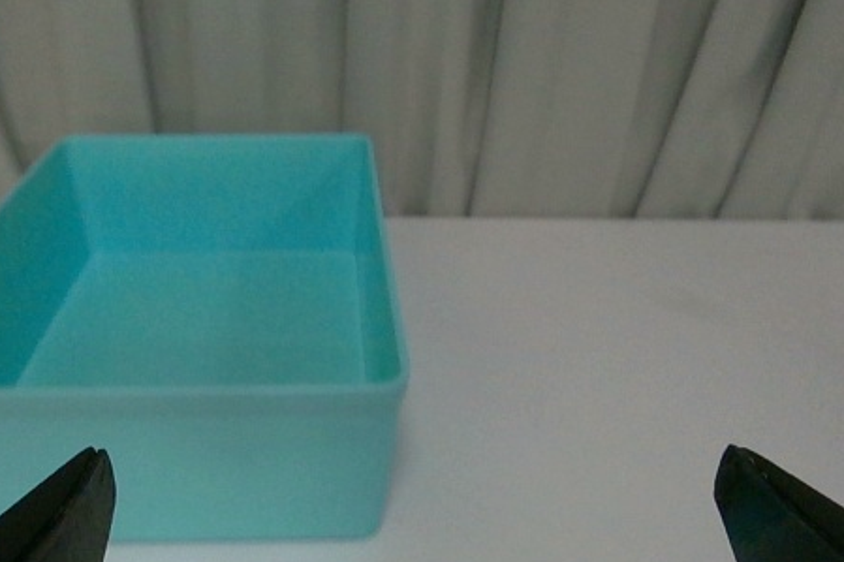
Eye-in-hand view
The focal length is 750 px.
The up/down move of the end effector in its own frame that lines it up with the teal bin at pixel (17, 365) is 0.211 m down.
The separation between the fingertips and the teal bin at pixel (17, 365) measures 0.439 m.
